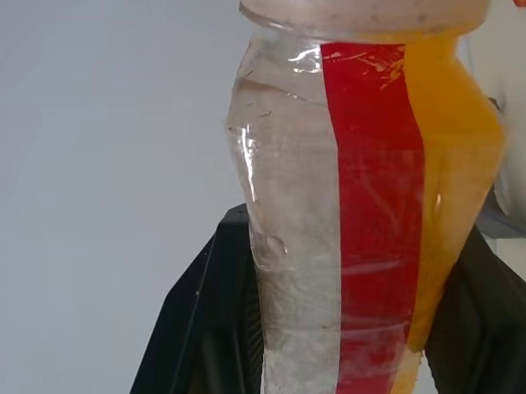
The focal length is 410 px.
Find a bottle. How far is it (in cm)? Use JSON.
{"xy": [352, 181], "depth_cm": 5.7}
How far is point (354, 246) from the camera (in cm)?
6.1
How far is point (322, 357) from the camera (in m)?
0.07
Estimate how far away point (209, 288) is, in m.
0.06
